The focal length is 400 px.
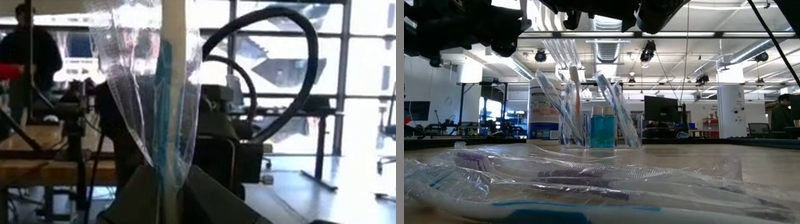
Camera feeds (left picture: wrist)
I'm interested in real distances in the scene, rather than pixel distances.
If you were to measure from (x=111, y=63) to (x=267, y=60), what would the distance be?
4566mm

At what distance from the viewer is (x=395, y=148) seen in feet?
15.262

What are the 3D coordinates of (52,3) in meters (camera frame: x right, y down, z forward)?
(-1.418, -1.064, 3.801)

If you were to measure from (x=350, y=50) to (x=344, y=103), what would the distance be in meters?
0.572

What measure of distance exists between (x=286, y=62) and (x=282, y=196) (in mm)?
1560

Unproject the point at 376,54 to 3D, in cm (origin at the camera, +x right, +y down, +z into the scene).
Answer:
(186.8, -61.1, 462.0)

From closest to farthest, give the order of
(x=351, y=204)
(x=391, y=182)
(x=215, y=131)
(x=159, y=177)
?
(x=159, y=177), (x=215, y=131), (x=351, y=204), (x=391, y=182)

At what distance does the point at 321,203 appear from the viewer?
3.552m

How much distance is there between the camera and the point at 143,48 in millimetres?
104

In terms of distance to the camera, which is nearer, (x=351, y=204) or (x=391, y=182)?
(x=351, y=204)

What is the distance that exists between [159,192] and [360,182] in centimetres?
449.7

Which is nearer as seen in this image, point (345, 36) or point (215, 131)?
point (215, 131)

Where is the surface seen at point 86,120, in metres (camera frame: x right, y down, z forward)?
(-0.381, 0.027, 1.339)

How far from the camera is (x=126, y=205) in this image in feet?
0.257

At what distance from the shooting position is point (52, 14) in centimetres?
380.6

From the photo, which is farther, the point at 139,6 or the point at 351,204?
the point at 351,204

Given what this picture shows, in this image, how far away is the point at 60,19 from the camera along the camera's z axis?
149.68 inches

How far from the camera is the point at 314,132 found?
4.603 metres

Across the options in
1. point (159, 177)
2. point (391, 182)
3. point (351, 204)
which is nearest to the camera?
point (159, 177)

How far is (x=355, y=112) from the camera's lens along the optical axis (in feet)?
15.212

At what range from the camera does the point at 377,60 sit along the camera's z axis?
4623 millimetres

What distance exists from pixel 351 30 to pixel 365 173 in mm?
1507

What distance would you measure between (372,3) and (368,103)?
3.482ft
